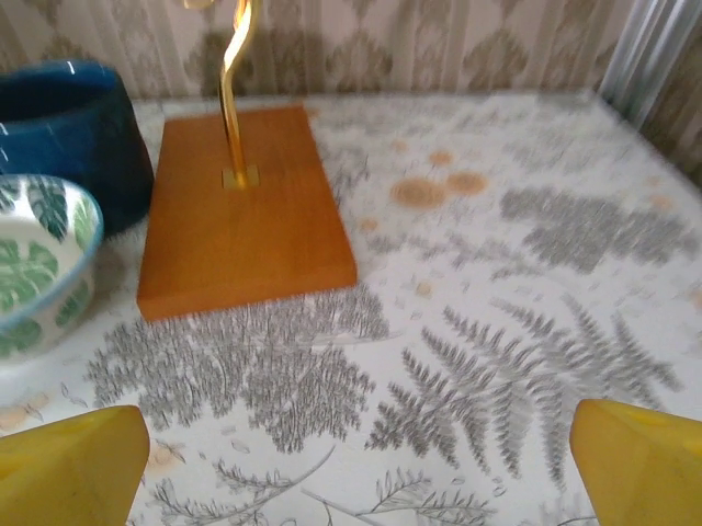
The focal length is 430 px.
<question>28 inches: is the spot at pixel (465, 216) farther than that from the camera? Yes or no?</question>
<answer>no</answer>
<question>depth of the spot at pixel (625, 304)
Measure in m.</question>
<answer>0.248 meters</answer>
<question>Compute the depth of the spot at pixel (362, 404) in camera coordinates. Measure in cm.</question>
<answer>20.3 centimeters</answer>
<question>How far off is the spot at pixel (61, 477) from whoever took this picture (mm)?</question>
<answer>69 millimeters</answer>
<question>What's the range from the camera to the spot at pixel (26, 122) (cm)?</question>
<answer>27.1 centimeters</answer>
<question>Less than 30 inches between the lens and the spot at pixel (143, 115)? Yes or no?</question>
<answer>yes</answer>
